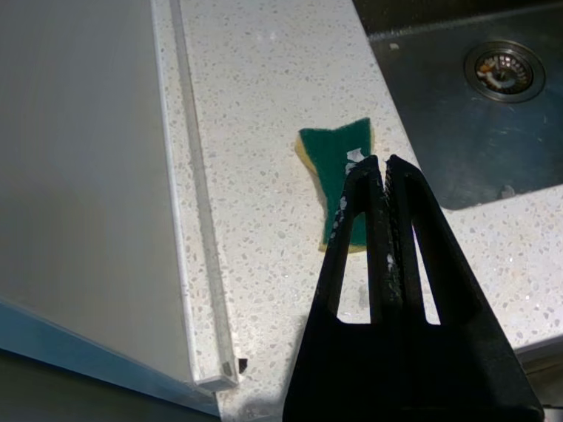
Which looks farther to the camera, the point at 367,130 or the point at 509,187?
the point at 509,187

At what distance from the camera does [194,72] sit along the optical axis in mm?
360

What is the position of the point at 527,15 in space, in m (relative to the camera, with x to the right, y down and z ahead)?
(0.388, -0.308, 0.696)

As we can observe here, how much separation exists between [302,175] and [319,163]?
14 mm

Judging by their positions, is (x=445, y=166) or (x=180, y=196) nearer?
(x=180, y=196)

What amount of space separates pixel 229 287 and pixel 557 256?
8.70 inches

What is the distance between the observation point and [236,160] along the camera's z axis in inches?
12.88

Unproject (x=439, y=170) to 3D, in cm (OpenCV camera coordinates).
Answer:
(20.0, -5.1, 57.8)

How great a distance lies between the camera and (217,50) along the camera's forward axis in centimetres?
37.2

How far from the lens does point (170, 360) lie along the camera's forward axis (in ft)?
0.780

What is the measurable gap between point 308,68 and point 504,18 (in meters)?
0.504

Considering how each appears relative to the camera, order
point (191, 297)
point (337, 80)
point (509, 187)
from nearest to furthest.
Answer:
1. point (191, 297)
2. point (337, 80)
3. point (509, 187)

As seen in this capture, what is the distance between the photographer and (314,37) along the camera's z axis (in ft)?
1.256

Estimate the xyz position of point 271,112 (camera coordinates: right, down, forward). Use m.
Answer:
(-0.006, -0.071, 0.345)

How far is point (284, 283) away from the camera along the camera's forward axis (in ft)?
0.990

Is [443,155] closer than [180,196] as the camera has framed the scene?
No

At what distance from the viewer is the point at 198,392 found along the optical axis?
0.260 m

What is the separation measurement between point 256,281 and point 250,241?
1.10 inches

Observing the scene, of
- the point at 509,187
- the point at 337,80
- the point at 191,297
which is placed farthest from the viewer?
the point at 509,187

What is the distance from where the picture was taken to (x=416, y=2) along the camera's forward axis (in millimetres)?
632

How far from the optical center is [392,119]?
0.345 m

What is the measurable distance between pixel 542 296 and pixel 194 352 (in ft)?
0.725

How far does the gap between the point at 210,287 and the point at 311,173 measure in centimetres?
10.4
